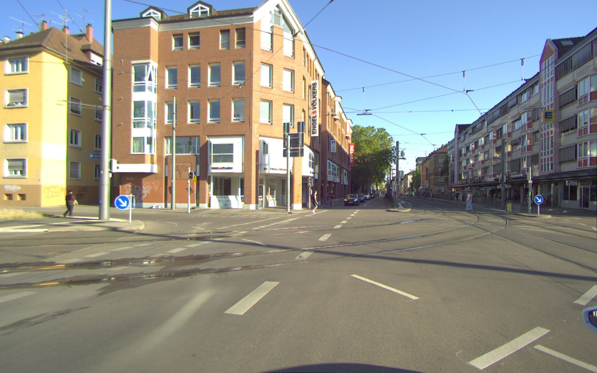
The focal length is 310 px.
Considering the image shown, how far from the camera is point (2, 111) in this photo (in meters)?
30.6

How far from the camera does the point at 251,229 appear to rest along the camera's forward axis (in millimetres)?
12296

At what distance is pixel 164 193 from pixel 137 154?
4.20 meters

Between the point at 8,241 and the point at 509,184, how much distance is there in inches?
2261

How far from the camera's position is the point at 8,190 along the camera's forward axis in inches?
1191

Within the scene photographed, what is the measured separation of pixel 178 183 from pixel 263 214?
12.1m

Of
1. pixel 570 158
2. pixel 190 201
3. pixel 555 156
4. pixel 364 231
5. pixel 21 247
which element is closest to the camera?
pixel 21 247

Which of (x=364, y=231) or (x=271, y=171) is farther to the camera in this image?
(x=271, y=171)

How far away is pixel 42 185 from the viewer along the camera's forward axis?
97.9ft

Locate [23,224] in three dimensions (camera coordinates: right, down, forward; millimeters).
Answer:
(-11585, 1431, 12805)

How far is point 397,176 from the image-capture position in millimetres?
31446

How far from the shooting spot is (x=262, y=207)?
27.6 m

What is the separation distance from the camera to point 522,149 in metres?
42.9

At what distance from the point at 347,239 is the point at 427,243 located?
2412 mm

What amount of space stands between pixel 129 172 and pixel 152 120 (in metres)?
5.43

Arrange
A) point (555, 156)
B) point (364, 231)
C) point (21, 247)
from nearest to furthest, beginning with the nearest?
point (21, 247), point (364, 231), point (555, 156)

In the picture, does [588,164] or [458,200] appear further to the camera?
[458,200]

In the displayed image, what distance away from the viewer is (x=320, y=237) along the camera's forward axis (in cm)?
1021

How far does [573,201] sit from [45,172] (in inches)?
2127

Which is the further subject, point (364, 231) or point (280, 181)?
point (280, 181)

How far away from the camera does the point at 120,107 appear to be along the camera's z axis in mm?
28661

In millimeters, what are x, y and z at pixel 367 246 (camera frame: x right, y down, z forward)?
(1942, 1589, 8835)

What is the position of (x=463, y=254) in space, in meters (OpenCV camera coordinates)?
(4.06, 1.59, 7.65)
